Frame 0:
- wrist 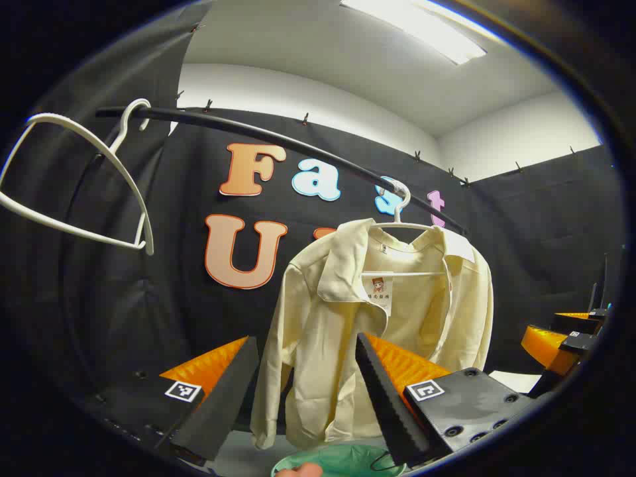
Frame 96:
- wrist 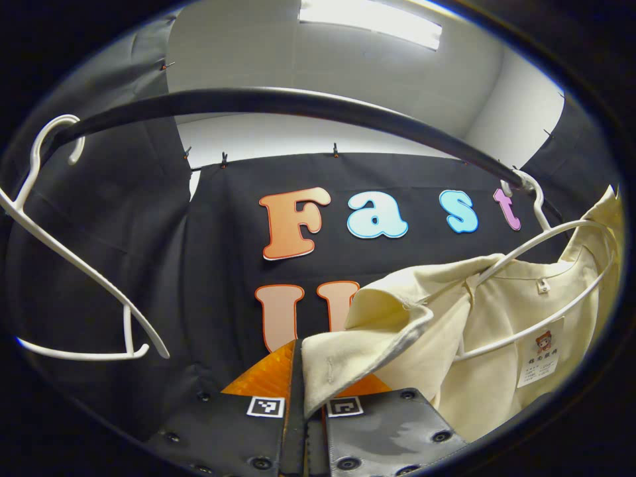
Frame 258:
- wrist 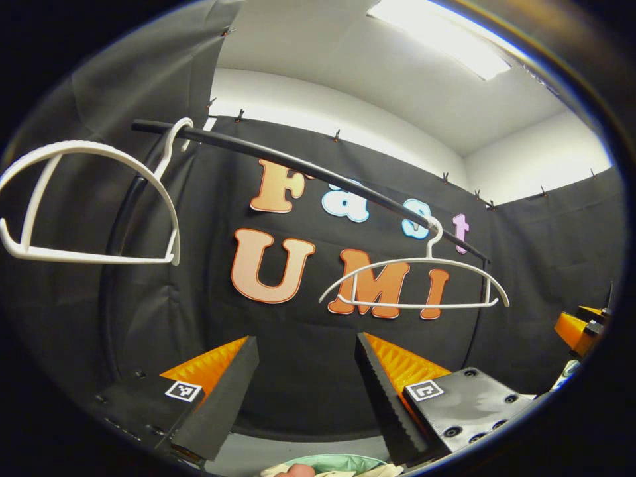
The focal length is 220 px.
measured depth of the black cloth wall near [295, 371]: 77.5 cm
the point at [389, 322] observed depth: 88.1 cm
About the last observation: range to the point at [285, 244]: 89.4 cm
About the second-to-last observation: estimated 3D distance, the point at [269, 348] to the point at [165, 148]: 91.5 cm
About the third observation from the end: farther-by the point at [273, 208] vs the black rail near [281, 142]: 60.9 cm
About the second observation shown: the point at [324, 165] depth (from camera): 88.9 cm
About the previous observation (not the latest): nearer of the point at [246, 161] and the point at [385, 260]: the point at [385, 260]
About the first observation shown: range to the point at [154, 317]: 59.3 cm
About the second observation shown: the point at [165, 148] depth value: 59.5 cm
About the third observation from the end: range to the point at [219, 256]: 77.8 cm
